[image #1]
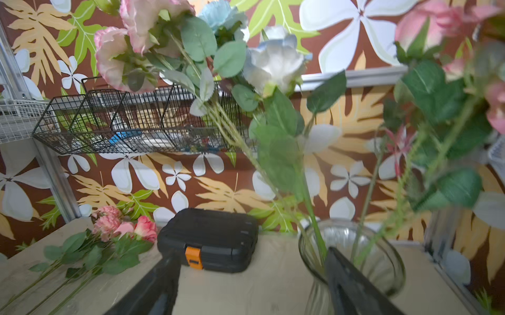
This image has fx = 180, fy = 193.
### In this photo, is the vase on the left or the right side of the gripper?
right

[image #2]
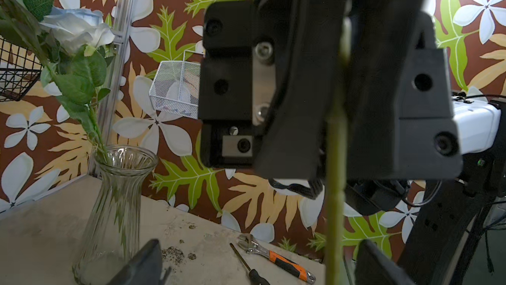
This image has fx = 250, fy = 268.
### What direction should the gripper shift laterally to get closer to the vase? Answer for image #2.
left

